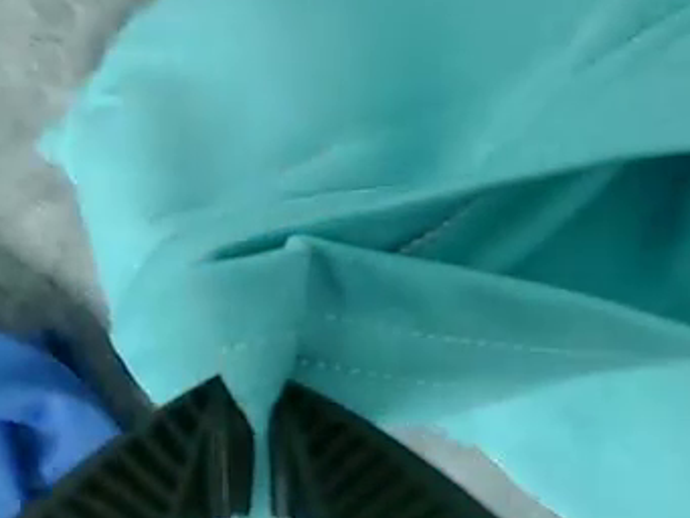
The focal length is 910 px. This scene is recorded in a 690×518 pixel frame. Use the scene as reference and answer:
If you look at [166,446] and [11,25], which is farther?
[11,25]

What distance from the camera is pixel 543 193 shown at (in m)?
0.199

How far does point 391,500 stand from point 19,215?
20.4 centimetres

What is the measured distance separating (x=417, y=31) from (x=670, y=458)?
0.389 feet

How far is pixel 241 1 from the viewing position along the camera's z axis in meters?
0.217

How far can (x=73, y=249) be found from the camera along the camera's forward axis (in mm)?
273

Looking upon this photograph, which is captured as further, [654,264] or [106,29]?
[106,29]

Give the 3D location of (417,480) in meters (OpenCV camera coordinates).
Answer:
(0.008, 0.026, 0.106)

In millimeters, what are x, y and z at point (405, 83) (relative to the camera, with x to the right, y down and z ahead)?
(14, -40, 210)

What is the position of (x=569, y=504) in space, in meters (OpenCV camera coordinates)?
(0.056, 0.062, 0.233)

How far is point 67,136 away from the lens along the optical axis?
9.35 inches

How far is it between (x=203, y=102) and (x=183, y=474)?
0.129 meters

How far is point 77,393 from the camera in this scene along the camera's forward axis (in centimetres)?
25.1

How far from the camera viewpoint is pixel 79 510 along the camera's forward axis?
100 mm

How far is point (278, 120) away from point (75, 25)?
3.26 inches

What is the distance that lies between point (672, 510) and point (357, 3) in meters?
0.144

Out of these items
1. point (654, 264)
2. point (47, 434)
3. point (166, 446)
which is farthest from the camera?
point (47, 434)

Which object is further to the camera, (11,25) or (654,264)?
(11,25)

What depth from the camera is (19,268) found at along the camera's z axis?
278 millimetres

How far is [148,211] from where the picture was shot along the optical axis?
0.229m

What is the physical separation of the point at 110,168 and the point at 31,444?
0.083 metres

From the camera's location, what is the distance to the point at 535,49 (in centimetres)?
20.7

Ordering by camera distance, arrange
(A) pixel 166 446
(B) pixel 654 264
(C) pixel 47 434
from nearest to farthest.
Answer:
(A) pixel 166 446 < (B) pixel 654 264 < (C) pixel 47 434
